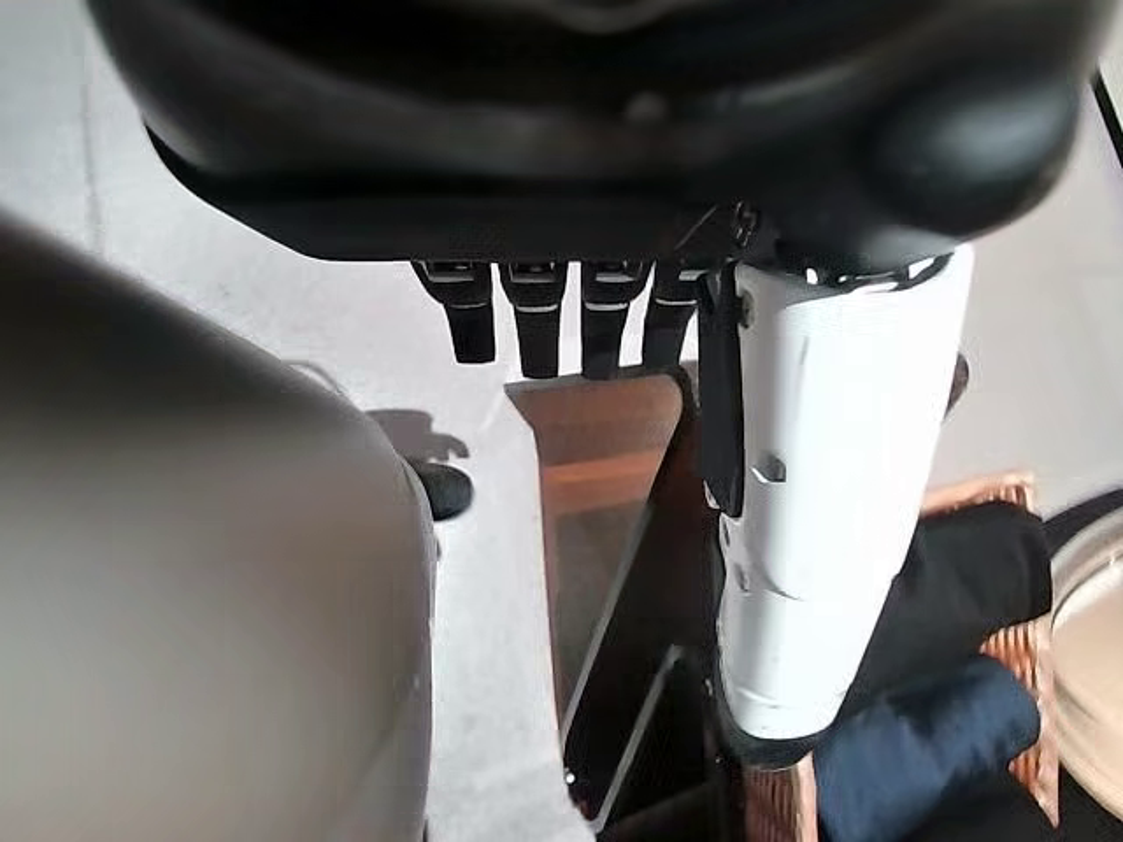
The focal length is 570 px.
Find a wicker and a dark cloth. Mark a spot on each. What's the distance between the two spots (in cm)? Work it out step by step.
Wicker: at (781, 811), depth ≈ 34.2 cm
Dark cloth: at (934, 737), depth ≈ 39.5 cm
Difference across the image ≈ 12.6 cm
Depth difference = 39.5 − 34.2 = 5.3 cm
Total distance = √(difference across the image² + depth difference²) = √(12.6² + 5.3²) = 13.7 cm
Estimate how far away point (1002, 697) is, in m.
0.44
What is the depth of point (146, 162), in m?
0.55
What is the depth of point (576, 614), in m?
0.70
